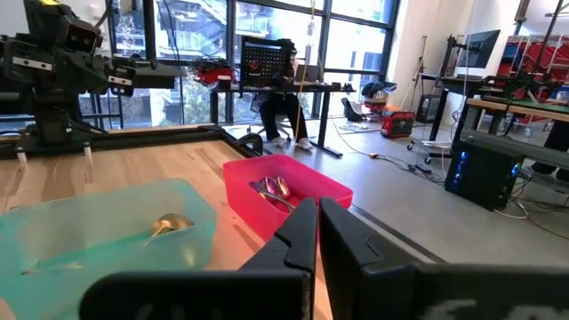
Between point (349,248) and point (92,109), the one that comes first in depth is point (349,248).
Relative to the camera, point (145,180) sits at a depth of 0.54 m.
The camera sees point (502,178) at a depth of 2.39 m.
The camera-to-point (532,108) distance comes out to 2.15 m.
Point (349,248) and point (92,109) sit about 3.81 m from each other.
